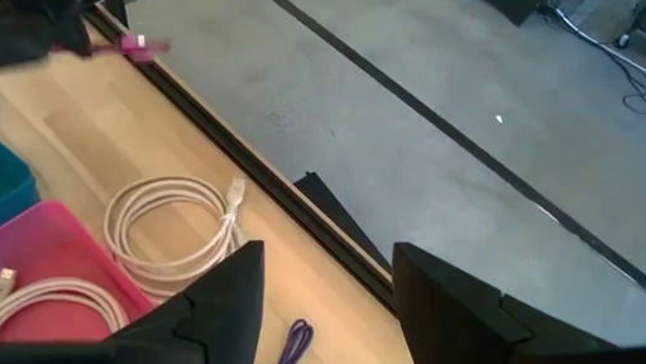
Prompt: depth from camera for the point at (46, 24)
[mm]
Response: Approx. 340 millimetres.

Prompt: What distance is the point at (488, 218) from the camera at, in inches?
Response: Approx. 67 inches.

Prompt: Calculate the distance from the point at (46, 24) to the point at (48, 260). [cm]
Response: Approx. 24 centimetres.

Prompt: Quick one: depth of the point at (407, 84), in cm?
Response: Approx. 200 centimetres.

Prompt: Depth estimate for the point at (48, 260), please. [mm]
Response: Approx. 414 millimetres.

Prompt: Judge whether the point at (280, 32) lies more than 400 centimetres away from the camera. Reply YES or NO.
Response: NO.

